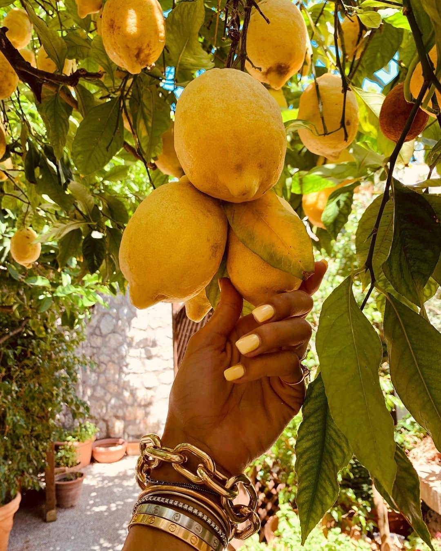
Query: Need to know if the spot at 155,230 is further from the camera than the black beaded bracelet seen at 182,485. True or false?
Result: false
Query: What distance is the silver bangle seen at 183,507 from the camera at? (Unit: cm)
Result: 45.6cm
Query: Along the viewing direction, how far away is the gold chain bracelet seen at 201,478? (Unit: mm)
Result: 457mm
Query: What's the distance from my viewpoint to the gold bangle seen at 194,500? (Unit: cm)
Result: 45.6cm
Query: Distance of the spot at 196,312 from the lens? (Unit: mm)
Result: 466mm
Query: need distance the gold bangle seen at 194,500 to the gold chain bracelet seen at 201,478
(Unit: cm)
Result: 1.6cm
